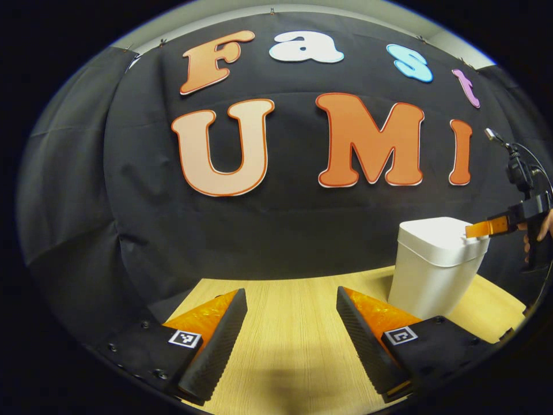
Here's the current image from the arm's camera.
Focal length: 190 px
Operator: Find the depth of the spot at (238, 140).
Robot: 0.467 metres.
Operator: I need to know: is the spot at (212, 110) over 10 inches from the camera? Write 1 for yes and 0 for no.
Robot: 1
